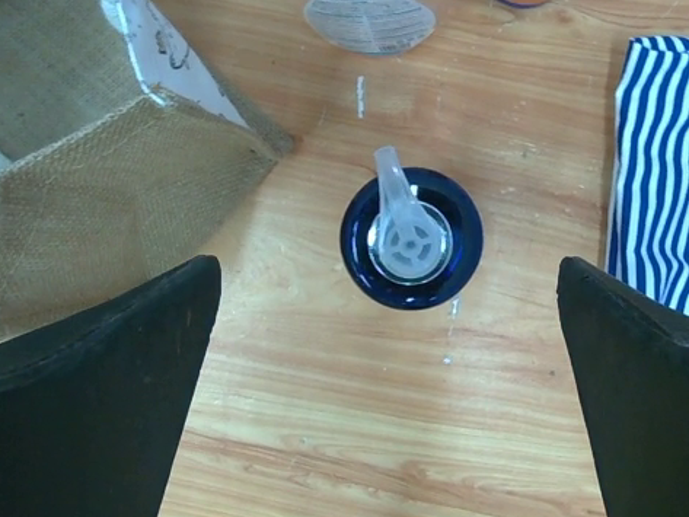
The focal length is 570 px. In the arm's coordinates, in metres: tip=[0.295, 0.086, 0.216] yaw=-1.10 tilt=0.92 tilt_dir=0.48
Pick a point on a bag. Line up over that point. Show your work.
Bag: pixel (102, 153)
Spot straight below the gripper: (404, 247)
Error right in the picture ≈ -0.113 m
Error up in the picture ≈ 0.040 m
Picture right, in the arm's axes = (cos(yaw), sin(yaw)) = (cos(-1.10), sin(-1.10)) = (0.454, -0.891)
Picture up, in the arm's axes = (-sin(yaw), cos(yaw)) = (0.891, 0.454)
Move = error right × picture right + error up × picture up = -0.113 × (0.454, -0.891) + 0.040 × (0.891, 0.454) = (-0.016, 0.119) m
Goal = tip + move = (0.295, 0.086) + (-0.016, 0.119) = (0.279, 0.205) m
Length of the move = √((-0.016)² + 0.119²) = 0.120 m
Lined up before the move (within 0.02 m)? 0.120 ≥ 0.02, so no
